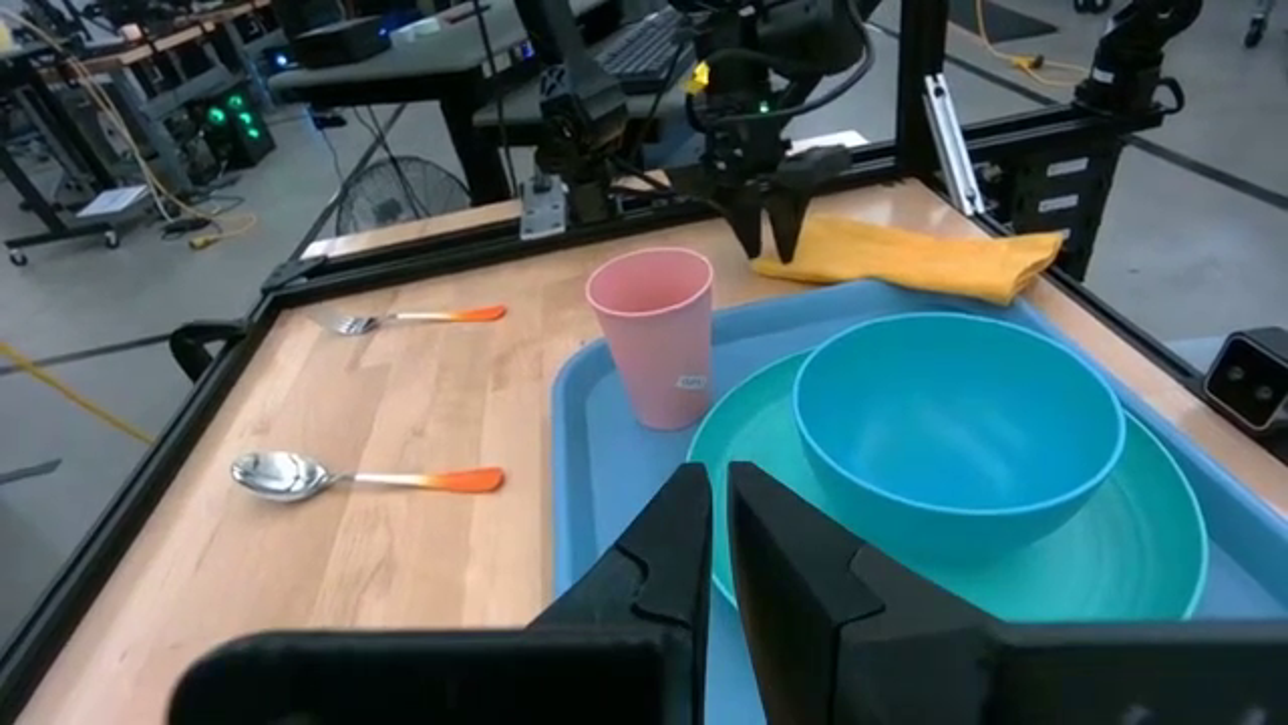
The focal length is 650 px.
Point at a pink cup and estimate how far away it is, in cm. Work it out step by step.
Position in the image: (651, 288)
Opposite edges: (645, 423), (650, 250)
Size in the image = √((650 - 645)² + (423 - 250)²) = 173 px
Physical size ≈ 11.9 cm
Distance = focal length · physical size / size in the image = 650 · 11.9 / 173 = 44.7 cm
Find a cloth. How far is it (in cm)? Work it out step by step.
Position in the image: (981, 268)
Opposite edges: (796, 251), (1041, 269)
Size in the image = √((1041 - 796)² + (269 - 251)²) = 246 px
Physical size ≈ 20.2 cm
Distance = focal length · physical size / size in the image = 650 · 20.2 / 246 = 53.4 cm
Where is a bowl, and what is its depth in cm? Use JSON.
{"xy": [962, 421], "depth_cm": 37.2}
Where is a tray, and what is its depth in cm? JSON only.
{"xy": [614, 456], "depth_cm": 45.0}
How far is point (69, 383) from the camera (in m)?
2.52
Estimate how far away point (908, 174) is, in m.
0.72
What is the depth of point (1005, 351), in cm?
35.3
